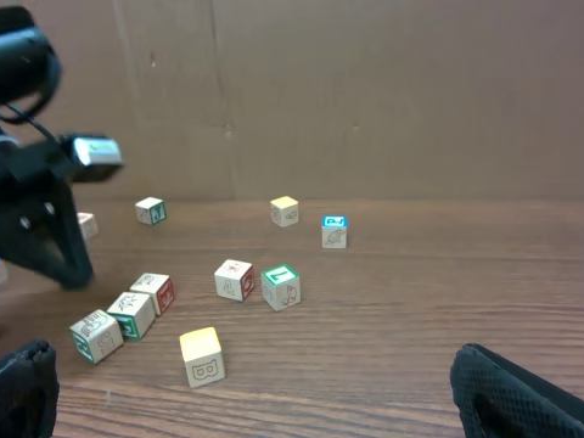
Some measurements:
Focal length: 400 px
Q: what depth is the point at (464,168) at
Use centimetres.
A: 59.0 cm
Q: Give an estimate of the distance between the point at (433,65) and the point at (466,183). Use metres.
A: 0.179 m
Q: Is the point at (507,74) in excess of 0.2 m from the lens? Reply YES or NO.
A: YES
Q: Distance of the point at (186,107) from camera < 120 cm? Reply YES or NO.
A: YES
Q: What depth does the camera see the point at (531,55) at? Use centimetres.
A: 51.7 cm
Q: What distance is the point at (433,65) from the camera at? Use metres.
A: 0.532 m
